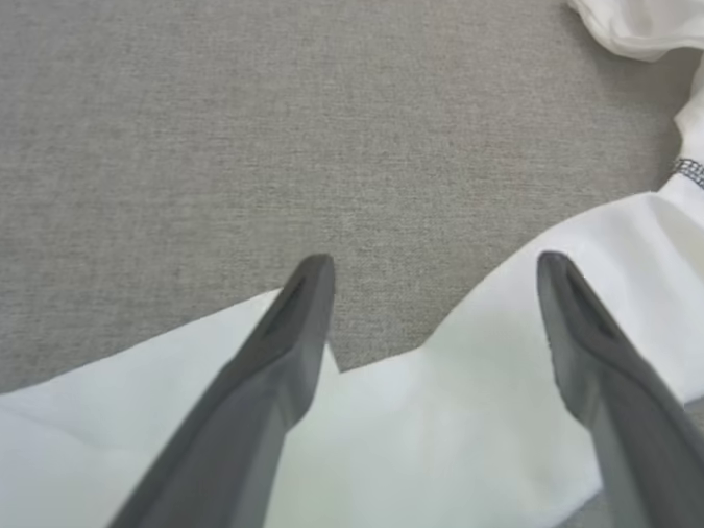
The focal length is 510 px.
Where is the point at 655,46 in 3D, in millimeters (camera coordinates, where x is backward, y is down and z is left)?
(-190, -89, -124)

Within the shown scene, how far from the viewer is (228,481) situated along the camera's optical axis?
2.71 inches

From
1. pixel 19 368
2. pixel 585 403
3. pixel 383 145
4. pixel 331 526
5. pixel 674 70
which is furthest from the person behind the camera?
pixel 674 70

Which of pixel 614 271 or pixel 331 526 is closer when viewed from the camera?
pixel 331 526

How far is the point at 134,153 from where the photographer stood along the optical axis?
0.603 ft

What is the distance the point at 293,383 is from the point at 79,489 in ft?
0.275

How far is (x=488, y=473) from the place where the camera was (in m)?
0.128

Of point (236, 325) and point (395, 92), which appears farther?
point (395, 92)

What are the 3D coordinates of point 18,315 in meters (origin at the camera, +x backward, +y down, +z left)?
(-0.157, 0.014, 0.095)

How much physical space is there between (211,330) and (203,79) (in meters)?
0.105

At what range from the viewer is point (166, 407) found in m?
0.143

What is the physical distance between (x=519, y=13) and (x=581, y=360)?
0.701 feet

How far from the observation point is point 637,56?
0.716ft

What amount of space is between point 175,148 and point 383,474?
0.129 m

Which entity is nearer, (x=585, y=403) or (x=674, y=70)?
(x=585, y=403)

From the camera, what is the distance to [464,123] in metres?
0.195

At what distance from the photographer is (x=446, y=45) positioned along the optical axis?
8.58 inches

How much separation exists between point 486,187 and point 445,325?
0.195 feet

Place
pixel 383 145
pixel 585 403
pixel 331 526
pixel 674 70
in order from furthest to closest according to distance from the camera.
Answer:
1. pixel 674 70
2. pixel 383 145
3. pixel 331 526
4. pixel 585 403

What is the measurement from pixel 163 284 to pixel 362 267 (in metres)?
0.060

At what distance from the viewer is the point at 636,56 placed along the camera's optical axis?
21.9 centimetres

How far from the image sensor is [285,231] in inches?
6.70

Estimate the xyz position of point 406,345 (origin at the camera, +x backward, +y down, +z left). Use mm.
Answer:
(-153, 24, -17)
